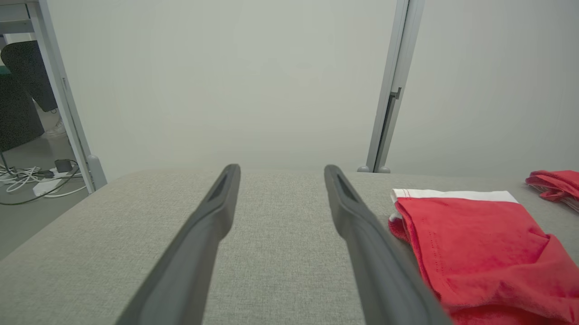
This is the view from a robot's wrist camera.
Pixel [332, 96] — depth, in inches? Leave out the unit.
26.4

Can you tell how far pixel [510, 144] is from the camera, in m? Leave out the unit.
0.704

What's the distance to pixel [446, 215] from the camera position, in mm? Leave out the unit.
242

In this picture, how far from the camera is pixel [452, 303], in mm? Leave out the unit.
168

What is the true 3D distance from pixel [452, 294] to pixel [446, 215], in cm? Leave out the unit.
9.3

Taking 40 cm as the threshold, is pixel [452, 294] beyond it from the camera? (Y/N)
N

